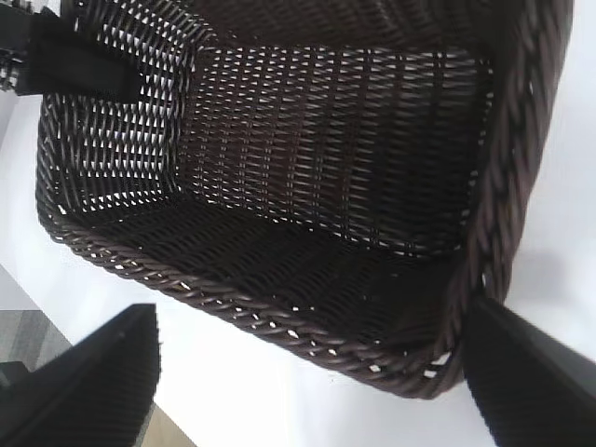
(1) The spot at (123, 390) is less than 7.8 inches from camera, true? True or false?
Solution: True.
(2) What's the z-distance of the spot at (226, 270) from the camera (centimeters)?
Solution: 24.8 centimeters.
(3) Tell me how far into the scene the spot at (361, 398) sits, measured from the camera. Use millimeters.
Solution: 290 millimeters.
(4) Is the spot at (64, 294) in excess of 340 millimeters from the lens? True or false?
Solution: True.
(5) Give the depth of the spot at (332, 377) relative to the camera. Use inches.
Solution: 12.0 inches.
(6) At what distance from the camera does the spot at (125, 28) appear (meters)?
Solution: 0.353 meters.
